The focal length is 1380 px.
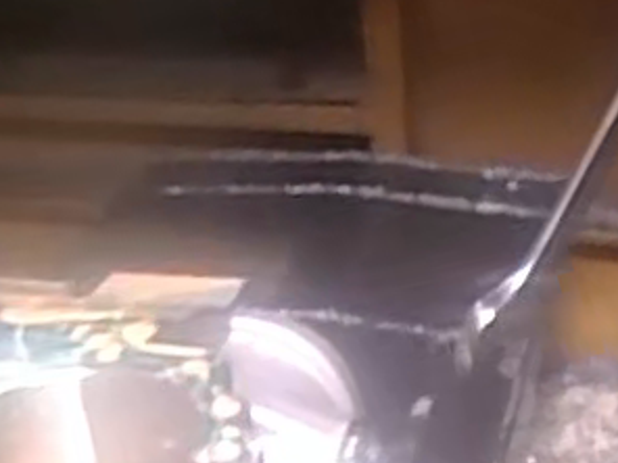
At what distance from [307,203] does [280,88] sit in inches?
10.71

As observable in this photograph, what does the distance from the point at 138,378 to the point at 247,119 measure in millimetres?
1402

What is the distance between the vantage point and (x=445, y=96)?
77.65 inches

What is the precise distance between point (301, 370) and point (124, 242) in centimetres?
110.2

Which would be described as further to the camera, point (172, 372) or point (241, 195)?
point (241, 195)

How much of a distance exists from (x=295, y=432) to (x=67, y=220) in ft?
4.615

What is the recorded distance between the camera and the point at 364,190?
1.663m

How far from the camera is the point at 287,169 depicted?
172.1 centimetres

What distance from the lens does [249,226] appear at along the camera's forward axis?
166.1 centimetres

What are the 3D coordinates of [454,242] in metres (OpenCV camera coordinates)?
(0.170, 0.014, 1.615)

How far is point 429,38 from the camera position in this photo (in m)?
1.892

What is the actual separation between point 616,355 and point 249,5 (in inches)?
26.89

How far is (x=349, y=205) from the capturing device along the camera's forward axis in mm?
1649

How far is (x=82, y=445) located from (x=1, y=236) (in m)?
1.406

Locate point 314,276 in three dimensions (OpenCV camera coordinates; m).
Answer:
(0.007, 0.053, 1.625)

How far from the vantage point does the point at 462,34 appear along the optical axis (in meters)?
1.903

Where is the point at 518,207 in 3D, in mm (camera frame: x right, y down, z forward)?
(248, -28, 1630)

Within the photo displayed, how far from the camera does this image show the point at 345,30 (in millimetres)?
1835

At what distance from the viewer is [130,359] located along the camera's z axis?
49.3 cm
